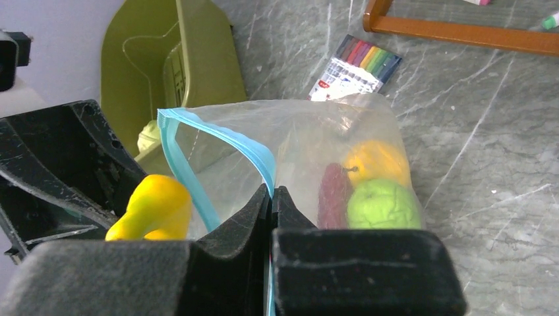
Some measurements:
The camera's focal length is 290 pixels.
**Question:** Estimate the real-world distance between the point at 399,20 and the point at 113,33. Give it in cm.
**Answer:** The distance of the point at 399,20 from the point at 113,33 is about 59.7 cm.

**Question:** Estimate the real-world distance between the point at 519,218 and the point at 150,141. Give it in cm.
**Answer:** The distance of the point at 519,218 from the point at 150,141 is about 56.9 cm.

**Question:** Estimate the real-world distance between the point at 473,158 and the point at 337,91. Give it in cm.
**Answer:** The distance of the point at 473,158 from the point at 337,91 is about 20.2 cm.

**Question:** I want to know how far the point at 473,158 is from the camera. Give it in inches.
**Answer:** From the viewpoint of this photo, the point at 473,158 is 12.9 in away.

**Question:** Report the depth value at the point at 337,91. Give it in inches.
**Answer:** The distance from the camera to the point at 337,91 is 17.1 in.

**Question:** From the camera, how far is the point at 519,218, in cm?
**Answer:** Measured from the camera, the point at 519,218 is 29.5 cm away.

